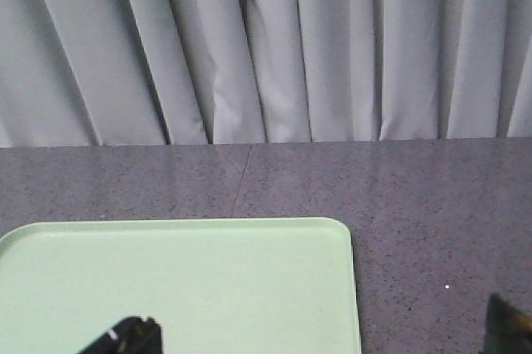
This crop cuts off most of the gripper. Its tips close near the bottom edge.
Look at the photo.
The distance from the fingertips to the tray near (251, 296) is 36.3 cm.
